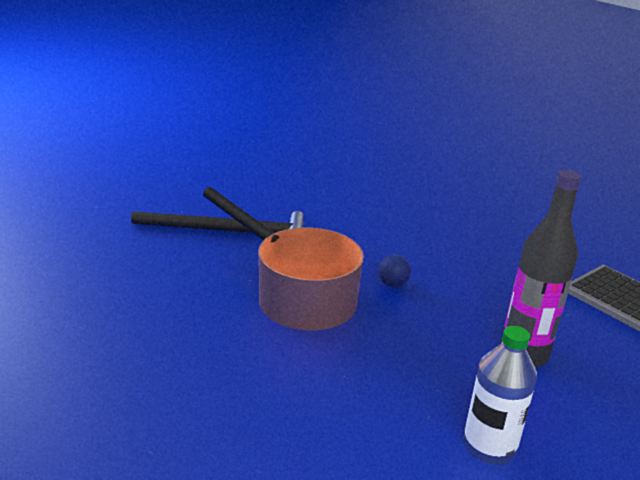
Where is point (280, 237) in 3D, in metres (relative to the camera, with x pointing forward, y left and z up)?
(1.183, 0.067, 0.004)

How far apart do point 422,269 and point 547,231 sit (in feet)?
1.15

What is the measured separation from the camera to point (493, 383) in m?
0.82

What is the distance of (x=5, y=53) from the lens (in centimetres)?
237.0

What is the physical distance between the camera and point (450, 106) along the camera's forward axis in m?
2.15

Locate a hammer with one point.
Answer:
(210, 222)

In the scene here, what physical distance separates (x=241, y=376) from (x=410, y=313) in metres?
0.32

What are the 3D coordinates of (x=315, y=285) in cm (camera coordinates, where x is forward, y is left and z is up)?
(105.6, 0.7, -6.9)

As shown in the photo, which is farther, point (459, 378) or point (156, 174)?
point (156, 174)

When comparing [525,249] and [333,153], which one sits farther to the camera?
[333,153]

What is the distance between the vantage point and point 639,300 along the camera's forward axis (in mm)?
1207

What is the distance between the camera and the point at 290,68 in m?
2.42

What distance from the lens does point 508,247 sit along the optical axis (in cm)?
137.8

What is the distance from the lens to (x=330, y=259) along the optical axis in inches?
47.81

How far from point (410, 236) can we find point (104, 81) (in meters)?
1.25

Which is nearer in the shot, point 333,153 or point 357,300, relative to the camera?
point 357,300

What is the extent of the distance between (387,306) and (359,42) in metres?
1.89

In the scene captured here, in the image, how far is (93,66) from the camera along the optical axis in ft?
7.54
